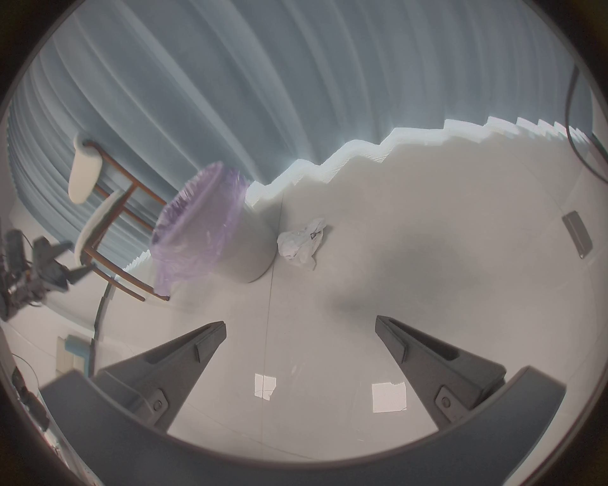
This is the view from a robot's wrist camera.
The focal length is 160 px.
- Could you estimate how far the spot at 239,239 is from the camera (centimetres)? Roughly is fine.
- 32 centimetres.
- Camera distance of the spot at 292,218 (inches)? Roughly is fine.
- 19 inches.
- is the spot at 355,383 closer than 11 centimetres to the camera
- No.
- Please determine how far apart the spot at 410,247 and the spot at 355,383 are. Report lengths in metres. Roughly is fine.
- 0.26 metres.
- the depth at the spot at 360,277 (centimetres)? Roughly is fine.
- 31 centimetres.
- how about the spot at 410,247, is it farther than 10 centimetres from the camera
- Yes.
